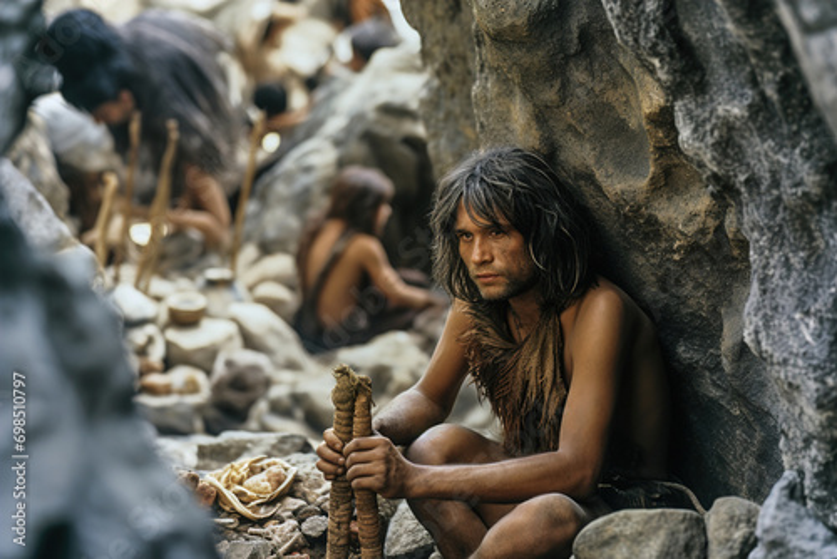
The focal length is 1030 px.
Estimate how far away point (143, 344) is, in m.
6.328
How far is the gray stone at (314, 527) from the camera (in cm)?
346.6
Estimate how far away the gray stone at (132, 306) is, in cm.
649.6
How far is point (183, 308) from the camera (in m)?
6.664
